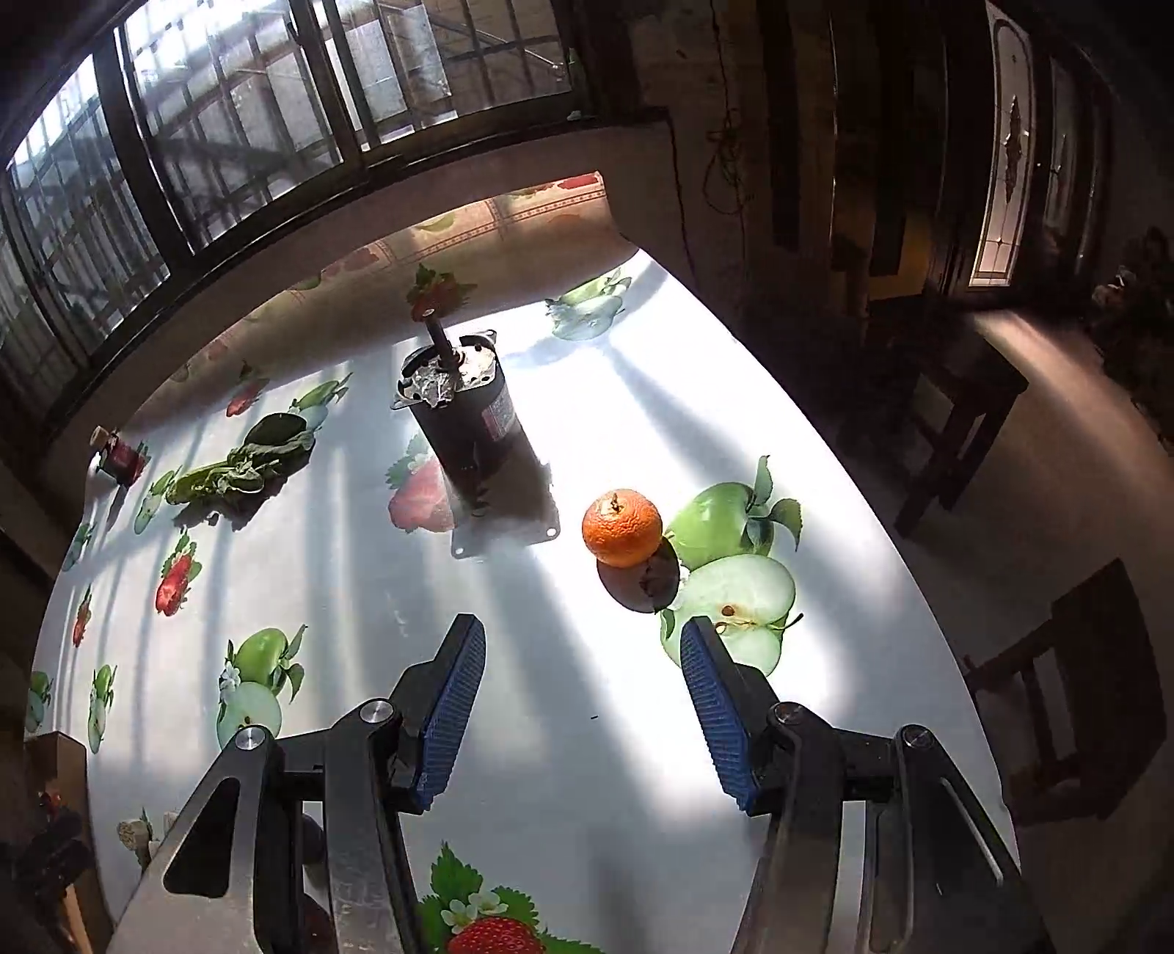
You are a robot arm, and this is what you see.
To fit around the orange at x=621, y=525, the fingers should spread 1.3 in.
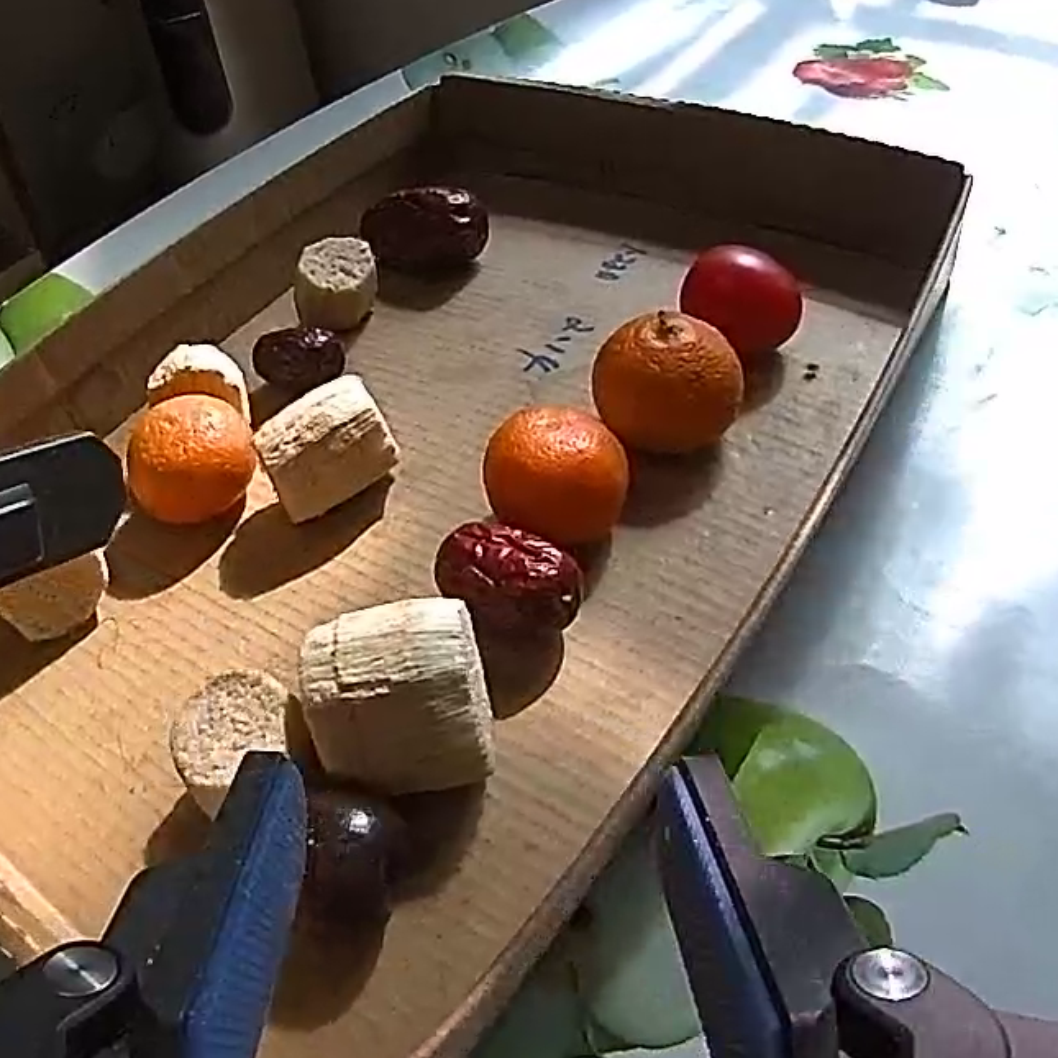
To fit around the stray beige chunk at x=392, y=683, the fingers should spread 1.2 in.
